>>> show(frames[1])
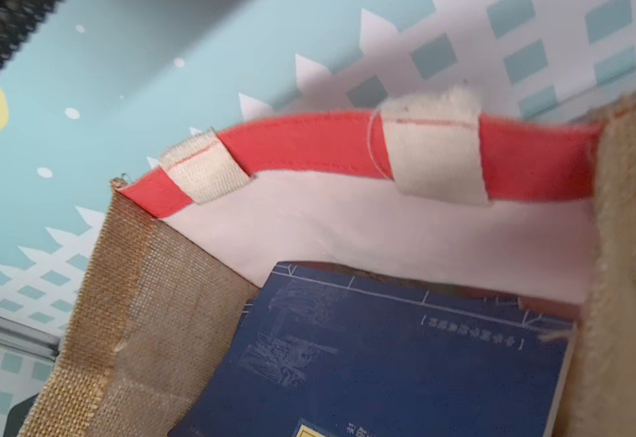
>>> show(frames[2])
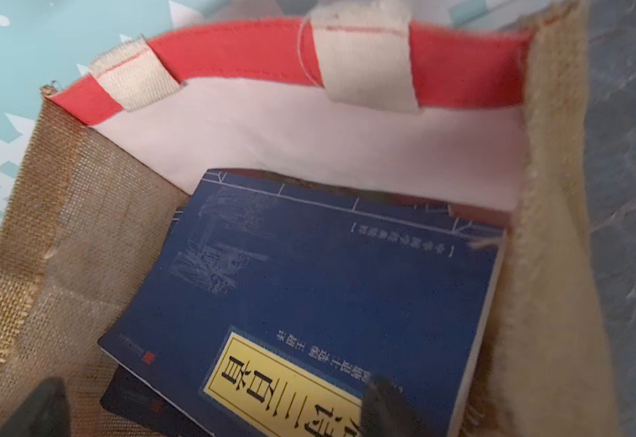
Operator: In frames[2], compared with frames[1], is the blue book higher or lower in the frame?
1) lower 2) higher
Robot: 2
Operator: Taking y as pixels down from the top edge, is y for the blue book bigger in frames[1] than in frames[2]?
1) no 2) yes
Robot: 2
